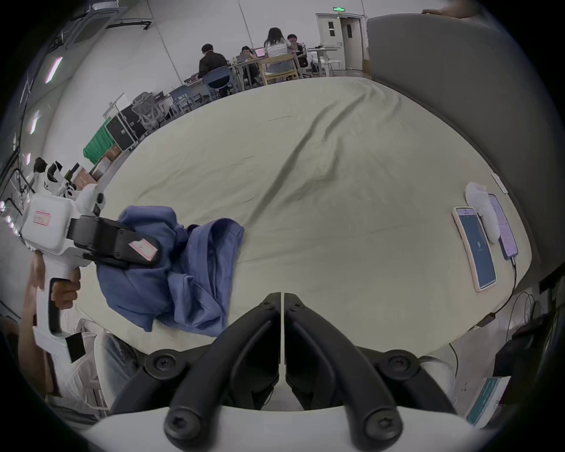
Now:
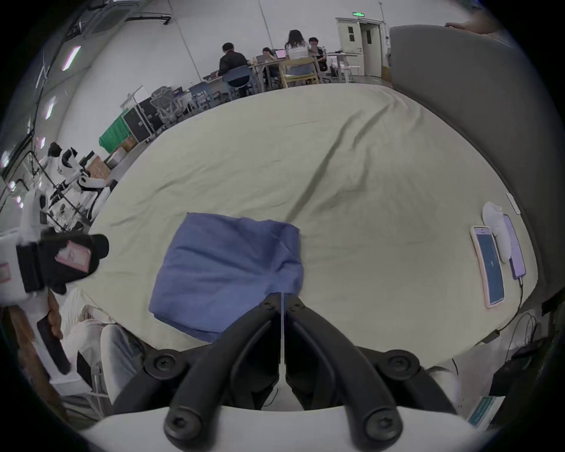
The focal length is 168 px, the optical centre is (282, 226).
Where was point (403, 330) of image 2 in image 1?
[381, 321]
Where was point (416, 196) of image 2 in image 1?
[390, 181]
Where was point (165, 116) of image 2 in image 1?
[147, 123]
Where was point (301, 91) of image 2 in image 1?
[278, 87]
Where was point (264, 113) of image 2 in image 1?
[239, 112]
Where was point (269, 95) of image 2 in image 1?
[246, 94]
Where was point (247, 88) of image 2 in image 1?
[228, 88]
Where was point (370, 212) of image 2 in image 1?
[340, 201]
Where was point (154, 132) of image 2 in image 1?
[137, 139]
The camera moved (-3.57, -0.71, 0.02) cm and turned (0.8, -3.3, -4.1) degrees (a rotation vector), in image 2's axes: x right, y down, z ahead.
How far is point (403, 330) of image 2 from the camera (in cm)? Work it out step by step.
In image 1: (381, 321)
Lens distortion: too large to triangulate
Depth ≈ 15.1 cm
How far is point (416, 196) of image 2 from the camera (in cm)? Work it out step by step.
In image 1: (390, 181)
Lens distortion: too large to triangulate
Depth ≈ 25.3 cm
